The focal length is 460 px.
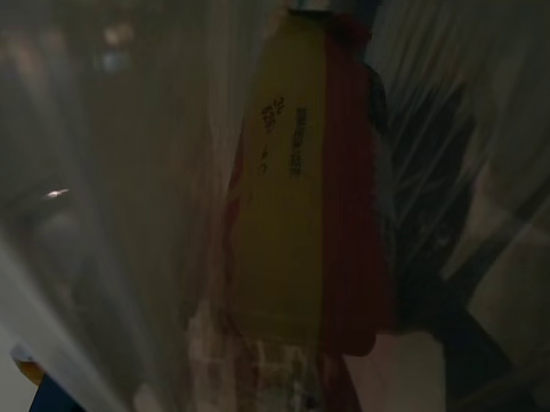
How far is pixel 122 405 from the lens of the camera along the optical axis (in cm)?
8.4

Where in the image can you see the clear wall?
[104, 218]

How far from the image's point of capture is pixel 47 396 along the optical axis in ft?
0.214

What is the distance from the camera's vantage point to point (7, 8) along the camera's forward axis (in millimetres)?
177

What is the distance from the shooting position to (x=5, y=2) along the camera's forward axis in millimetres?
176

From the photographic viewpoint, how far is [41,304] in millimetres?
147
